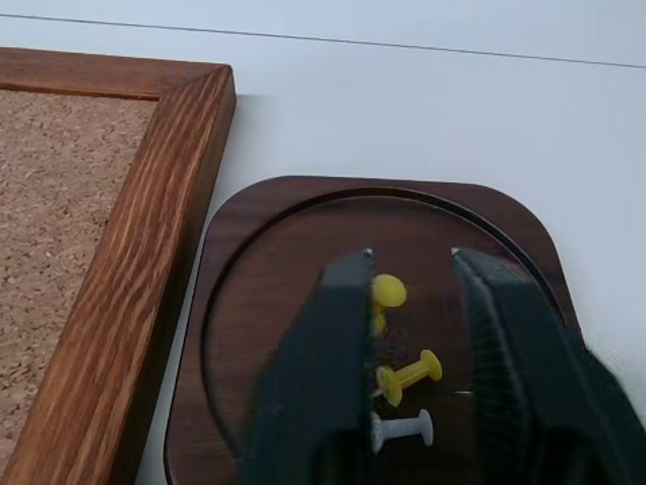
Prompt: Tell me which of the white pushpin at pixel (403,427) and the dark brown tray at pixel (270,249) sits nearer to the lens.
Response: The white pushpin.

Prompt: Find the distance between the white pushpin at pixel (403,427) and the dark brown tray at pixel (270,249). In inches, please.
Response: 2.2 inches.

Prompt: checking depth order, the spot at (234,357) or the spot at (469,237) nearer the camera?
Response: The spot at (234,357).

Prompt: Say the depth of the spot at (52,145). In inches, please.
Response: 6.0 inches.

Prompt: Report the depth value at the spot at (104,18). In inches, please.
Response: 8.4 inches.

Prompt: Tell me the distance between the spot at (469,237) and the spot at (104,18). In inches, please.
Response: 6.7 inches.

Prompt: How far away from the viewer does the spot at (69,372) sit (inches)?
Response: 4.4 inches.

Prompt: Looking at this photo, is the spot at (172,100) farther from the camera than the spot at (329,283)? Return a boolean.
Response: True

